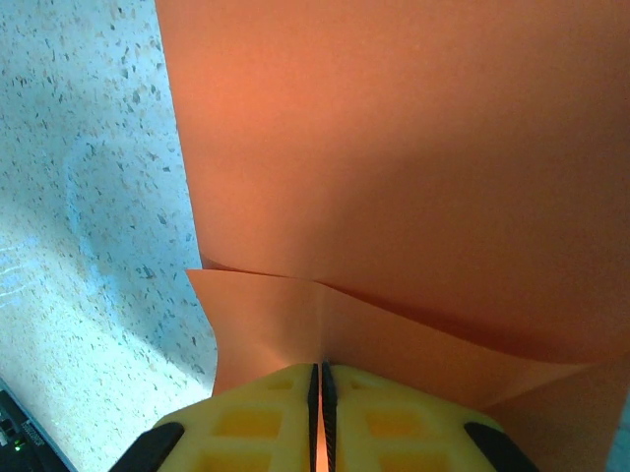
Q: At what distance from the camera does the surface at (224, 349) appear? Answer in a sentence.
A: The depth of the surface at (224, 349) is 11.7 cm.
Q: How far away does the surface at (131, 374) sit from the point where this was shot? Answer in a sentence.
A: The camera depth at the surface at (131, 374) is 17.6 cm.
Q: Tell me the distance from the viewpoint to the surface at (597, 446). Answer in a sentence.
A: From where the picture was taken, the surface at (597, 446) is about 6.1 cm away.
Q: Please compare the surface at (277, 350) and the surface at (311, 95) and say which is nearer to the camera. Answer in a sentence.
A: Weighing the surface at (277, 350) against the surface at (311, 95) for camera distance, the nearer is the surface at (311, 95).
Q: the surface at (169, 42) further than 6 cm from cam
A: yes
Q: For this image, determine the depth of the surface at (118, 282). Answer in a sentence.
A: The distance between the lens and the surface at (118, 282) is 15.2 cm.
